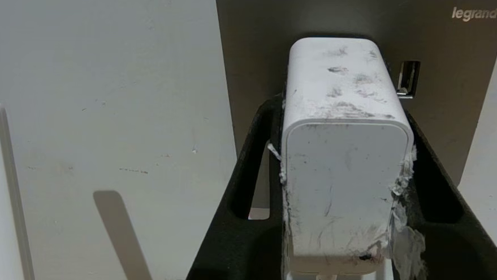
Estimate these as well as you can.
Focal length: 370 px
Which direction, right or left in the image, do you nudge the wall socket to move it farther from the adapter?
Answer:
right
Which way should the wall socket be pushed to move it toward the middle of the photo, right or left?
Answer:
left
